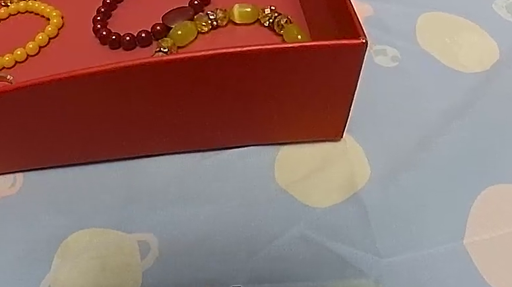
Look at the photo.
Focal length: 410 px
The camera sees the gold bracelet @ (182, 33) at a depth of 17.6 cm.
